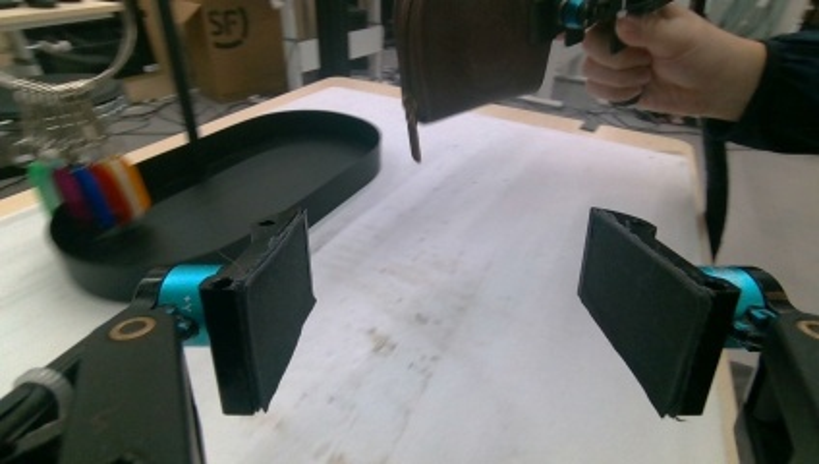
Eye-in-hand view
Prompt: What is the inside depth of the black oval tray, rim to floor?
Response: 28 mm.

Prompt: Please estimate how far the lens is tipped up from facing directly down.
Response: 55 degrees.

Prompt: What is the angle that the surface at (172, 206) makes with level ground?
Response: 2 degrees.

